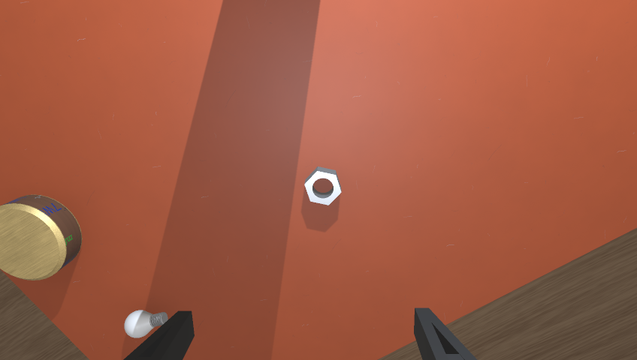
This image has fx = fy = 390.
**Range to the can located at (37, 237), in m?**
0.390 m from the camera.

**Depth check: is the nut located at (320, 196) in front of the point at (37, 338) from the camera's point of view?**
yes

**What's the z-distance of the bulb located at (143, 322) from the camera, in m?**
The bulb located at (143, 322) sits about 0.430 m away.

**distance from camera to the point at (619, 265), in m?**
1.371 m from the camera.

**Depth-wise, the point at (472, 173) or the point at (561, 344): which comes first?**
The point at (472, 173) is closer.

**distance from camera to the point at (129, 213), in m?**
I'd estimate 0.418 m.

